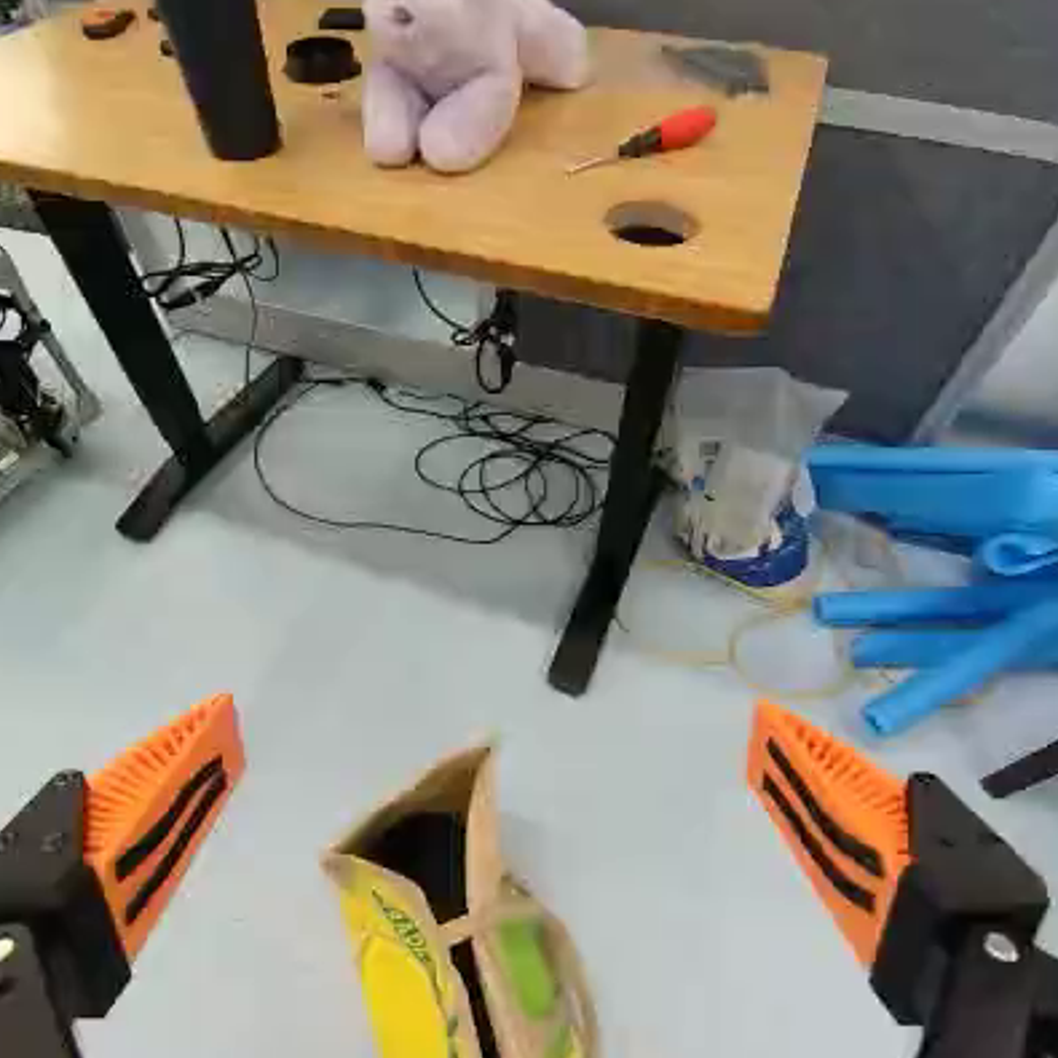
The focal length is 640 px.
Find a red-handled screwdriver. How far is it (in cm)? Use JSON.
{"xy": [662, 132], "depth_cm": 61.9}
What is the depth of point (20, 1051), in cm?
9.0
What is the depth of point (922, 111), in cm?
79.1
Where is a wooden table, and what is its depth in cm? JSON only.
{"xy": [70, 132], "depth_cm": 60.2}
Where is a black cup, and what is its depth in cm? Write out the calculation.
Position in the image: (207, 41)
Edges: (173, 46), (259, 18)
Size in the image = √((259 − 173)² + (46 − 18)²) = 90 px
Actual size ≈ 6.9 cm
Distance = focal length × actual size / size in the image = 640 × 6.9 / 90 = 49.1 cm
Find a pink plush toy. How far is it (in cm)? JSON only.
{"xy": [435, 33], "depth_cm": 52.4}
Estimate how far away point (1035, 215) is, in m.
0.829
